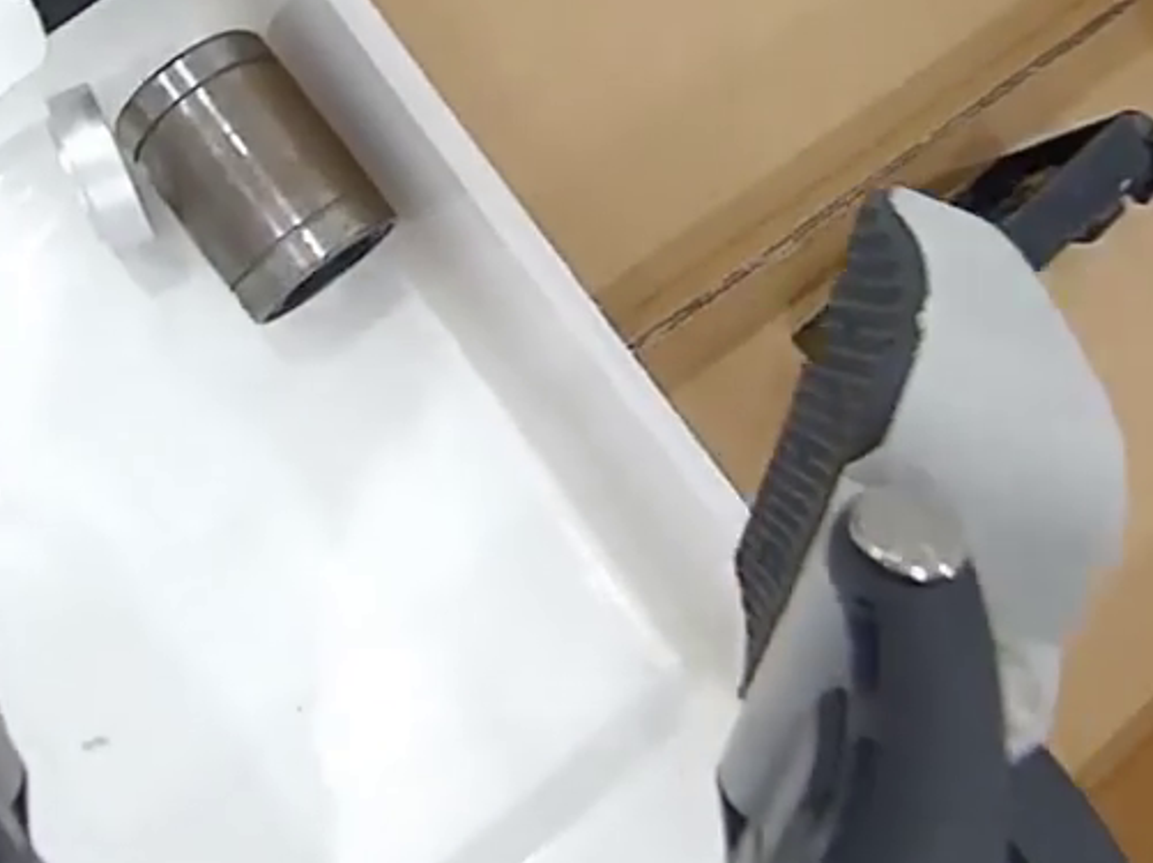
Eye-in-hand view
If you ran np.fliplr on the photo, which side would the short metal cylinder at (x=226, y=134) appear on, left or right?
right

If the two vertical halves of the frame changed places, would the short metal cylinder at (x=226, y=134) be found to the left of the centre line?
no

